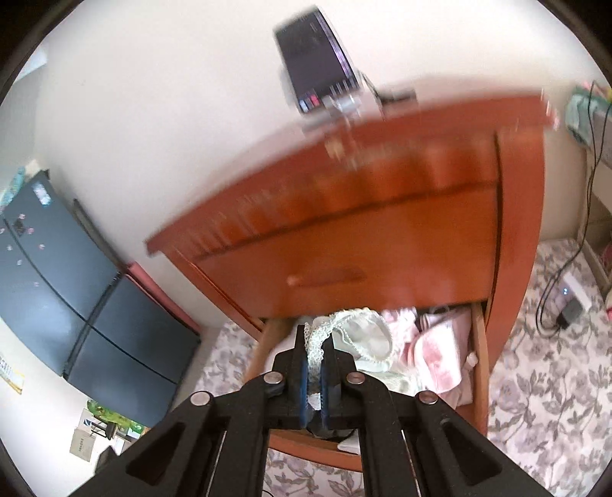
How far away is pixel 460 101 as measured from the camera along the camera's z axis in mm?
87

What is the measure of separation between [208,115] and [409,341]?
696 millimetres

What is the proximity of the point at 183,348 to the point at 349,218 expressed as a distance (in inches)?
67.79

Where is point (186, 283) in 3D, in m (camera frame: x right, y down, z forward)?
(-0.742, 0.083, 1.276)

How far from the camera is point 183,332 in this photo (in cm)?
152.8

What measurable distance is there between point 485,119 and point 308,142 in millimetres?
116

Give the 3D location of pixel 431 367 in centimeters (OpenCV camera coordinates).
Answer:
(14.1, 11.4, 22.9)

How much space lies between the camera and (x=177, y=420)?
0.053m

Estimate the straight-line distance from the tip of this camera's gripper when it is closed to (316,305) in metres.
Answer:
0.191

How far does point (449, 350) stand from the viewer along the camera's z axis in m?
0.233

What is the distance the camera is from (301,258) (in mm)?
256

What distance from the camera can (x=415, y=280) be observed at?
0.760 feet

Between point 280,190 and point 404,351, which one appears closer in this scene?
point 280,190

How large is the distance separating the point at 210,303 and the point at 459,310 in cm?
138.5

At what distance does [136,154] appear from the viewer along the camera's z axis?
63.1cm

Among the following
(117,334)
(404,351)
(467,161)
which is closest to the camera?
(467,161)

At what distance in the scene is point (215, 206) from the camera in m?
0.194

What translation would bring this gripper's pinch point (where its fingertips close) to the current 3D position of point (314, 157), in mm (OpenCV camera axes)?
(2, -109, 11)

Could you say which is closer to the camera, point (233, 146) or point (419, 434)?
point (419, 434)

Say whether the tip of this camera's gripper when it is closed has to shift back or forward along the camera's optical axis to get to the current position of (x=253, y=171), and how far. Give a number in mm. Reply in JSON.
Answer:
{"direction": "forward", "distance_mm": 35}

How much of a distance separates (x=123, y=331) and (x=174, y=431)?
1.571 meters

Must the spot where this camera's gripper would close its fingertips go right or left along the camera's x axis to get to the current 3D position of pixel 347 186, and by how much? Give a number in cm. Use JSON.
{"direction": "right", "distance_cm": 2.9}

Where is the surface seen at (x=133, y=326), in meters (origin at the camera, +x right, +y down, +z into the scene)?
(-1.135, 0.364, 1.171)

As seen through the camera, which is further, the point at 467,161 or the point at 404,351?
the point at 404,351

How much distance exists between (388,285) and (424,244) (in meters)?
0.068

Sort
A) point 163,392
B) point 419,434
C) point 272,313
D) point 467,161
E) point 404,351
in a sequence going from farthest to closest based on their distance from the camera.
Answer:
point 163,392 > point 272,313 > point 404,351 > point 467,161 > point 419,434

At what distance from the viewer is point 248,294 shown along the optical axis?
13.74 inches
